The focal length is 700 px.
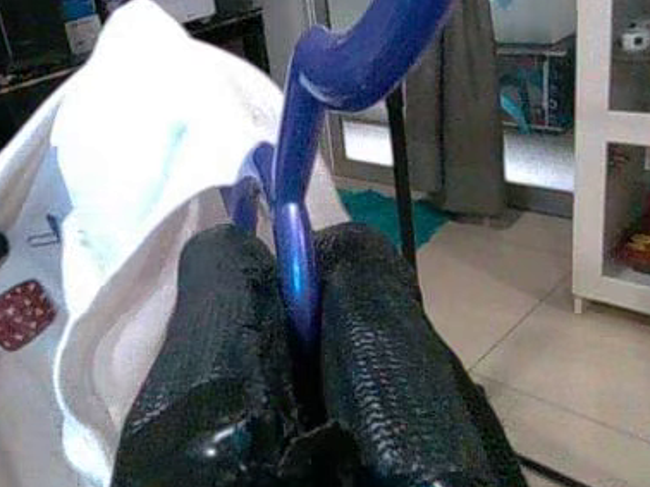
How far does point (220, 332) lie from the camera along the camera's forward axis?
6.9cm

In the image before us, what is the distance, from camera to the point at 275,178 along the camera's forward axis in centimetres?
8.9

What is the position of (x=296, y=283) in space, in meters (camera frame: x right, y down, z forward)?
(-0.003, 0.004, 0.078)

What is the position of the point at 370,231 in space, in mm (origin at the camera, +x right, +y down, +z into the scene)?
(6, -2, 94)

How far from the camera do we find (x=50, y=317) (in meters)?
0.42

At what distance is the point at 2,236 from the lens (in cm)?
39.5

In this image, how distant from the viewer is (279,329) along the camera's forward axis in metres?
0.07

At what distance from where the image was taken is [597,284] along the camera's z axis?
1.50 m

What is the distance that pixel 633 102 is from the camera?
1.34 metres

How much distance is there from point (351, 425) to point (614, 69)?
55.06 inches

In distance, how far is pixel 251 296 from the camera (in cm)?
7.5

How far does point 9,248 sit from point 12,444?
126 mm

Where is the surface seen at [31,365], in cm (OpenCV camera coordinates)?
(-18.5, 7.7, 42.1)

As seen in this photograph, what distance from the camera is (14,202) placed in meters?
0.39

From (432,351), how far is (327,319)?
0.45 inches

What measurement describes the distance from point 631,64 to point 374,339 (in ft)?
4.67
